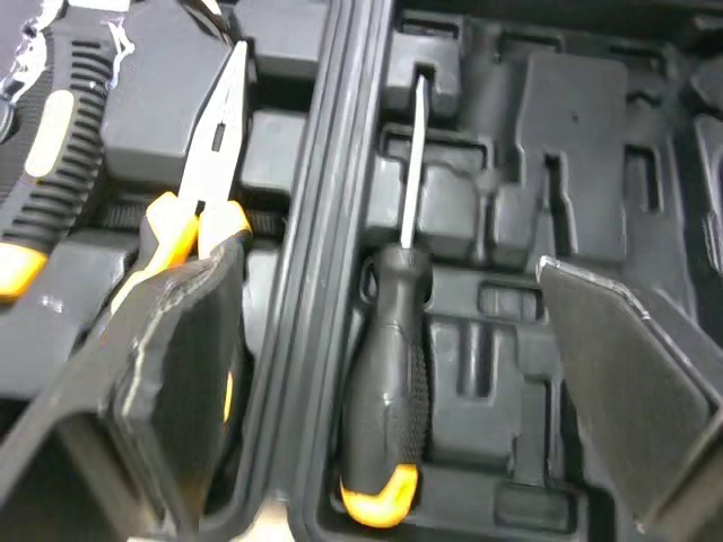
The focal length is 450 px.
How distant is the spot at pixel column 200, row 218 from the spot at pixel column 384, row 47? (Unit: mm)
Close to 95 mm.

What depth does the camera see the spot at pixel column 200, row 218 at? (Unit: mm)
Its depth is about 153 mm.

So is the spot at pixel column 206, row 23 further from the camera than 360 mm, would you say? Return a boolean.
false

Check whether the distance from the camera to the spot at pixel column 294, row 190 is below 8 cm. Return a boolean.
false

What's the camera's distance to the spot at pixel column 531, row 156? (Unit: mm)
That's 172 mm.

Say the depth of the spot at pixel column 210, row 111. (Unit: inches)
Approximately 6.4 in.

